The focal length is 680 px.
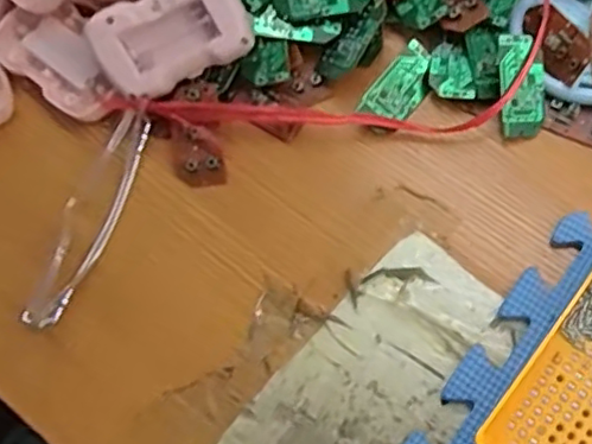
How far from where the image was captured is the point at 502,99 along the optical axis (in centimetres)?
39.8

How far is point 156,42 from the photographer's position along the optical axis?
433 millimetres

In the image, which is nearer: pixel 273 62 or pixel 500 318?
pixel 500 318

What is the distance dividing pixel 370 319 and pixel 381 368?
28mm

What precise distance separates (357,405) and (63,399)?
159 millimetres

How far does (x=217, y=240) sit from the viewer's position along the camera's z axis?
0.422m

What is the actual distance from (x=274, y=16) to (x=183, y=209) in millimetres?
131

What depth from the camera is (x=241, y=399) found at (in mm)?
384

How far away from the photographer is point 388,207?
40.5 centimetres

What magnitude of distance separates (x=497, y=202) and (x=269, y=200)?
136mm

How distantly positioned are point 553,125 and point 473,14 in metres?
0.084

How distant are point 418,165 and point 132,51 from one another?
177 mm

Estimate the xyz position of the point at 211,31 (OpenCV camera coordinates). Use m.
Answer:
(-0.045, -0.112, 0.429)

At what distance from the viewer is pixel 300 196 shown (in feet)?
1.371

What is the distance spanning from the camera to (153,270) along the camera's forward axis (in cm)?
42.1

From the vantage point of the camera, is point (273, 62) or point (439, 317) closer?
point (439, 317)

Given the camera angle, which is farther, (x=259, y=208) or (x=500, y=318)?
(x=259, y=208)

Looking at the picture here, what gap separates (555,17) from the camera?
0.400 m

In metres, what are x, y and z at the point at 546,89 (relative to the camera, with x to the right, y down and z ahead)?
(0.154, -0.083, 0.400)

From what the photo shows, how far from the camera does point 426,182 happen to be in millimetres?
407

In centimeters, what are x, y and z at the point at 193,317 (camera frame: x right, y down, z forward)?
(-5.3, 5.4, 40.6)
